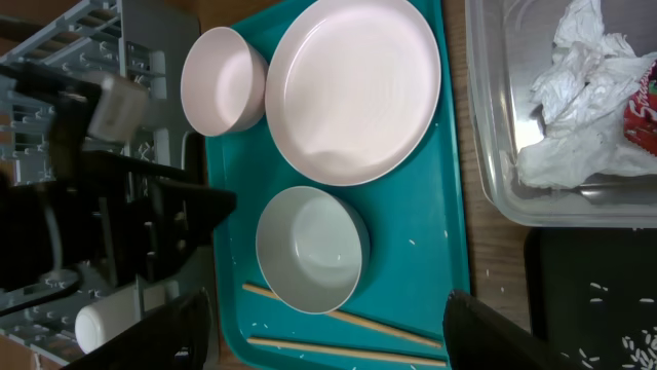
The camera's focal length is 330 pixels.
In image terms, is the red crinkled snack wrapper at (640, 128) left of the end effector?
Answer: No
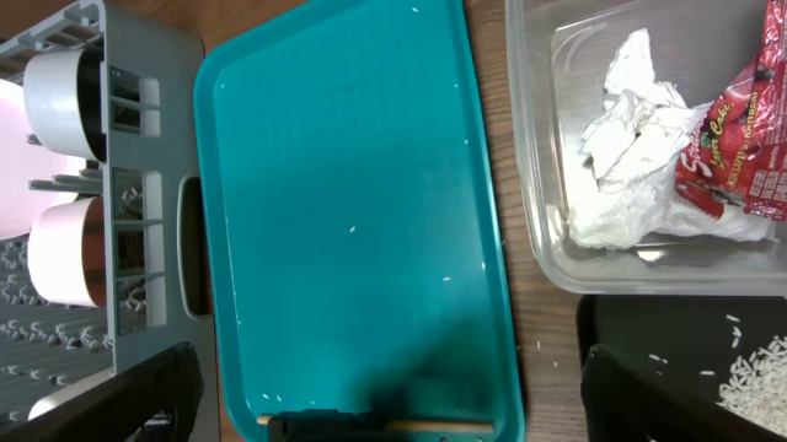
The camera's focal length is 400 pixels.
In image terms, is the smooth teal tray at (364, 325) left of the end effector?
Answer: Yes
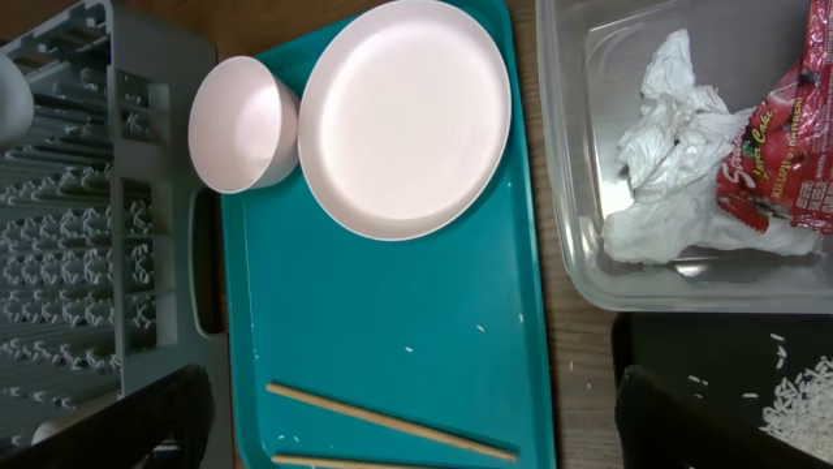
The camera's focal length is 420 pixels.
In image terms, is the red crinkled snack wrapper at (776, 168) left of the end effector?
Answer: No
